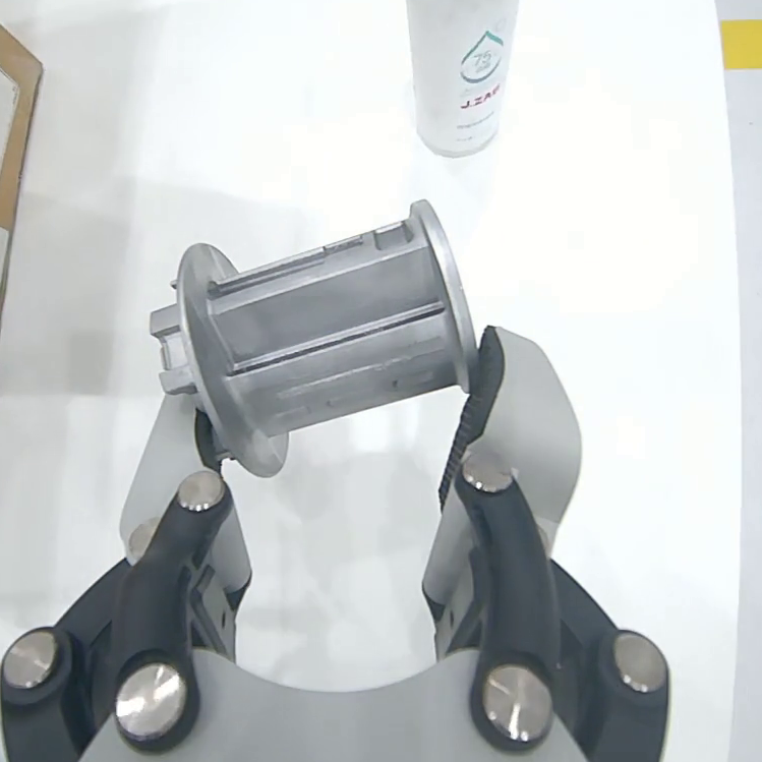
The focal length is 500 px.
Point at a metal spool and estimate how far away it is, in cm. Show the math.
Position in the image: (320, 334)
Edge pixels: (161, 375), (469, 314)
Apparent size = √((469 - 161)² + (375 - 314)²) = 314 px
Physical size ≈ 6.7 cm
Distance from the camera = focal length · physical size / apparent size = 500 · 6.7 / 314 = 10.7 cm
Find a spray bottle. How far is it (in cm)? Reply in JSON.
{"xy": [460, 43], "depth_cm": 16.9}
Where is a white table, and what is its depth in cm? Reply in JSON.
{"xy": [231, 63], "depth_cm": 27.4}
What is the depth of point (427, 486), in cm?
22.4
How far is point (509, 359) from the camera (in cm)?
10.3
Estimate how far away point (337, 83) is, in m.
0.26
